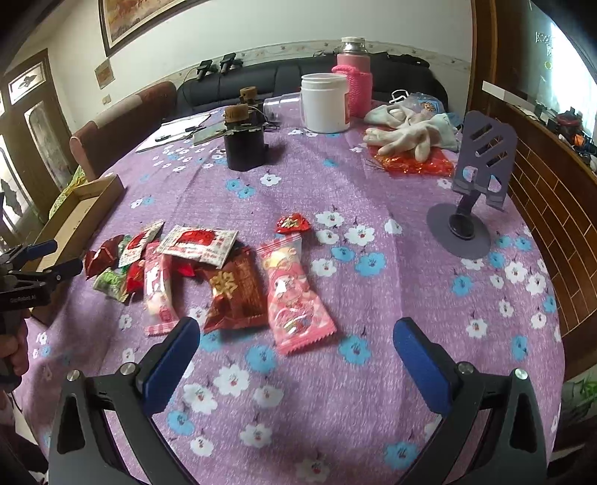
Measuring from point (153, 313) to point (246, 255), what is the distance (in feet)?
0.32

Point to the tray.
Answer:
(82, 213)

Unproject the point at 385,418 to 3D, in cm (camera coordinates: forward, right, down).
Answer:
(10.9, 5.6, 10.6)

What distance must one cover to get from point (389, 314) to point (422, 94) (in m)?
1.13

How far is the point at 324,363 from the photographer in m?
0.14

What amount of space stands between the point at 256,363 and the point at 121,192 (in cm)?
41.4

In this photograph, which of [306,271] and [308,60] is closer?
[306,271]

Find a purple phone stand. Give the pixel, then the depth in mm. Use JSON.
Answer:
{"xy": [474, 194], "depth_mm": 165}

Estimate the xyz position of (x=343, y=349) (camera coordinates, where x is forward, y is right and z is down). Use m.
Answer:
(0.146, 0.031, 0.068)

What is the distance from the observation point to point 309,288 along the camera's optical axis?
0.536 feet

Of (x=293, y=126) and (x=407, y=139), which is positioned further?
(x=293, y=126)

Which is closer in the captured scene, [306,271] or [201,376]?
[201,376]

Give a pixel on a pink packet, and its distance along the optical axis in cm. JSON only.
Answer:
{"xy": [295, 299], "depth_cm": 15.8}

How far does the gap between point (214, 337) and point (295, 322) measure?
6.5cm

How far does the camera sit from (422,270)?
17.7 cm

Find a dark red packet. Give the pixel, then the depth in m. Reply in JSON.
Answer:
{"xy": [235, 295], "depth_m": 0.161}

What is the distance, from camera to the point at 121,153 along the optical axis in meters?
1.09

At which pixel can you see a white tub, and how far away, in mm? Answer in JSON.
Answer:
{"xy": [325, 103], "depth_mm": 324}

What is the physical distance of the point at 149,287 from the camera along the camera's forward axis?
0.557ft

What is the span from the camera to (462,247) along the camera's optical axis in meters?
0.19

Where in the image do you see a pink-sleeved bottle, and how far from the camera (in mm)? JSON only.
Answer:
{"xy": [356, 75], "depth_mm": 333}

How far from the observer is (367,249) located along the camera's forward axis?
0.20m

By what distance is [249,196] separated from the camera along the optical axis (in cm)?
26.3
